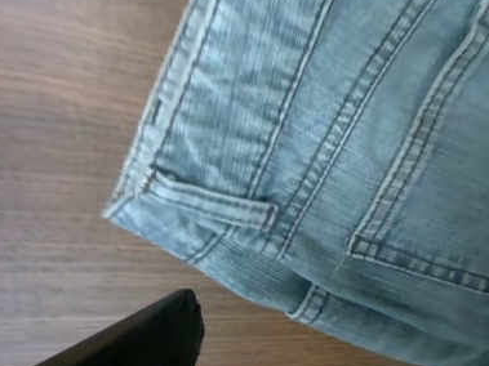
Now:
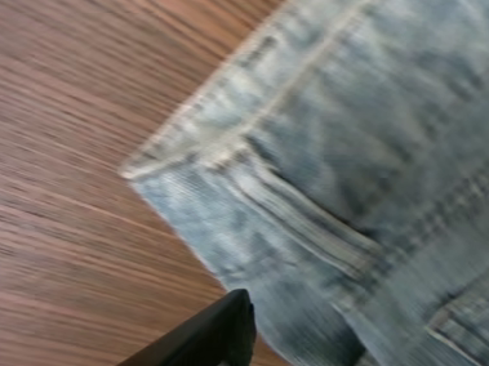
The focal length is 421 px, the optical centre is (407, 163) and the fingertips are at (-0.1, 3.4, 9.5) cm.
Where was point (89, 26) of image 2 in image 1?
[50, 135]
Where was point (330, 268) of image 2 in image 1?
[249, 230]
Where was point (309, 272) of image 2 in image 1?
[237, 237]
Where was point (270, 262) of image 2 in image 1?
[215, 240]
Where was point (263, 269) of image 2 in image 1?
[213, 246]
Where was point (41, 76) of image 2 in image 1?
[35, 175]
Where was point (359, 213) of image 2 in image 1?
[250, 188]
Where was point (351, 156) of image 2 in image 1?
[224, 154]
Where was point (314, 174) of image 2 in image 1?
[205, 173]
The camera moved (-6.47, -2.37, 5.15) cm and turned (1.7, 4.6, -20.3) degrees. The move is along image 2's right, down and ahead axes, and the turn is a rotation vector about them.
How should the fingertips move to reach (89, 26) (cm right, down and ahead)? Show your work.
Same point in image 1: (50, 135)
Lens distortion: small
With the camera's turn undone = (50, 135) rotated by (-1.7, -4.6, 20.3) degrees = (24, 9)
Disparity in x = 24 - 89 = -65 px
Pixels from centre = 24 - 407 = -383 px
Depth = (focal length × move right - pixels from centre × move ahead) / disparity = (421 × (-6.47) - (-383) × 5.15) / (-65) = (-2723.87 - (-1972.45)) / (-65) = -751.42 / (-65) = 11.6 cm
Right of the camera = (x - centre x) × depth / focal length = (89 - 407) × 11.6 / 421 = -8.8 cm
Down from the camera = (y - centre y) × depth / focal length = (26 - 163) × 11.6 / 421 = -3.8 cm
From the fingertips = (right, down, depth) - fingertips = (-8.8, -3.8, 11.6) - (-0.1, 3.4, 9.5) = (-8.7, -7.2, 2.1) cm
Would closing now pinch that exact spot? no
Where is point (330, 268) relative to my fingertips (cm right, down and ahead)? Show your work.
Same point in image 1: (249, 230)
Lens distortion: small
With the camera's turn undone = (249, 230) rotated by (-1.7, -4.6, 20.3) degrees = (193, 178)
Disparity in x = 193 - 330 = -137 px
Pixels from centre = 193 - 407 = -214 px
Depth = (focal length × move right - pixels from centre × move ahead) / disparity = (421 × (-6.47) - (-214) × 5.15) / (-137) = (-2723.87 - (-1102.1)) / (-137) = -1621.77 / (-137) = 11.8 cm
Right of the camera = (x - centre x) × depth / focal length = (330 - 407) × 11.8 / 421 = -2.2 cm
Down from the camera = (y - centre y) × depth / focal length = (268 - 163) × 11.8 / 421 = 2.9 cm
From the fingertips = (right, down, depth) - fingertips = (-2.2, 2.9, 11.8) - (-0.1, 3.4, 9.5) = (-2.1, -0.5, 2.3) cm
Would closing now pinch that exact spot? no
